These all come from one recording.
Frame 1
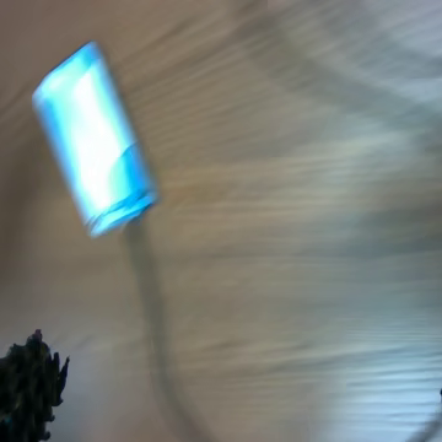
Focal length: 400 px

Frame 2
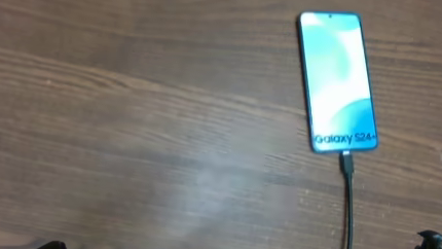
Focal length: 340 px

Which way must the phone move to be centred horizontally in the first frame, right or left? Right
